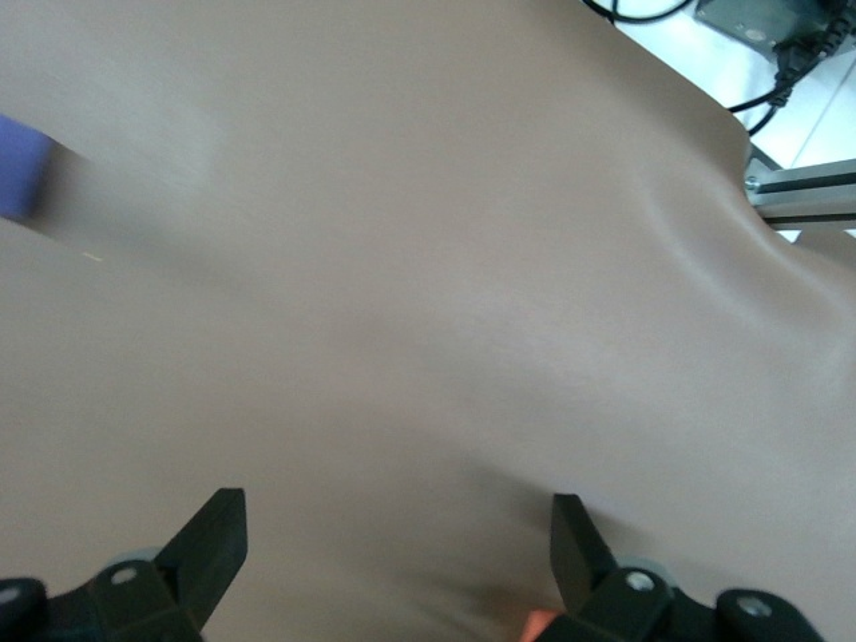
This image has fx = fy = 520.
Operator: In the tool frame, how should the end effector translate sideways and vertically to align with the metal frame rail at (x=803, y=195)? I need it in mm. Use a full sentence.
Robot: To center the metal frame rail at (x=803, y=195) on the tool axis, the gripper moves 301 mm right and 143 mm up.
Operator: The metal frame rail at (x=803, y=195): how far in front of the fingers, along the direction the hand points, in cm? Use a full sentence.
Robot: Along the tool axis, the metal frame rail at (x=803, y=195) sits beyond the tool tip by 25.3 cm.
